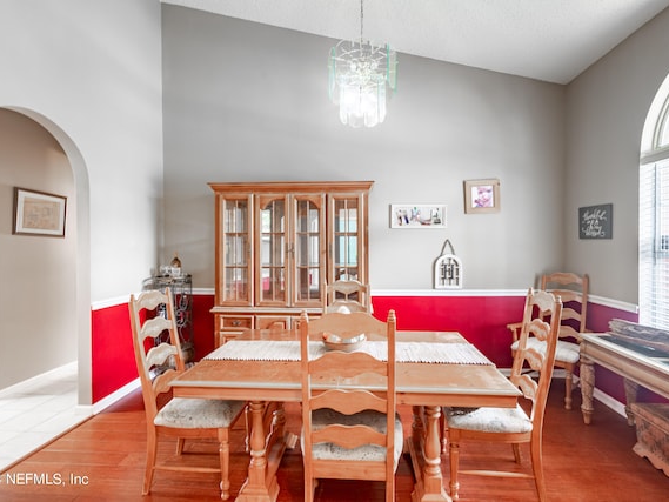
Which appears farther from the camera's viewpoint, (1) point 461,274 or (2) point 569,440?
(1) point 461,274

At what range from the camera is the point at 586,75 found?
346 centimetres

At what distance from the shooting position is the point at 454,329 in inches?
152

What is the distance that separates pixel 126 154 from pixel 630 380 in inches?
167

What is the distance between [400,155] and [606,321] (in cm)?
234

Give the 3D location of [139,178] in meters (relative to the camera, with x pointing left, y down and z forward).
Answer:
(1.86, -0.69, 3.63)

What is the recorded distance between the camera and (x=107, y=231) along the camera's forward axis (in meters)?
3.17

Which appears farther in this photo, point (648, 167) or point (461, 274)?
point (461, 274)

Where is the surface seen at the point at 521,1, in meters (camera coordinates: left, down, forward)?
(-1.36, -1.81, 2.77)

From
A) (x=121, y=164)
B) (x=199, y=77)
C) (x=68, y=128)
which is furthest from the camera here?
(x=199, y=77)

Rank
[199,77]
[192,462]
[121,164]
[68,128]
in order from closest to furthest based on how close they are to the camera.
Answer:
[192,462]
[68,128]
[121,164]
[199,77]

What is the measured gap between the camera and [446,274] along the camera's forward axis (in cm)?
385

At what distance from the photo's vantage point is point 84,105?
2.95 meters

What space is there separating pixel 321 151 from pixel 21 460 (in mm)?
3301

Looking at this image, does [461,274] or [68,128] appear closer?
[68,128]

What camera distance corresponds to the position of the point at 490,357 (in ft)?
12.7

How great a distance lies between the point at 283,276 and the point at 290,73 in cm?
209

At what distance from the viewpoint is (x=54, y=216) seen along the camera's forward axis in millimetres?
3852

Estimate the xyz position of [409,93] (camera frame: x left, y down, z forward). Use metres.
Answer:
(-0.76, -1.60, 3.86)

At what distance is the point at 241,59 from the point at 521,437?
13.2ft

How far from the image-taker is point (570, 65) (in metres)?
3.44

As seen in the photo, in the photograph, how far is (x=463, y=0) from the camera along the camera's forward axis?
2.90 metres

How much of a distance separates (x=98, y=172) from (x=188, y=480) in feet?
7.85
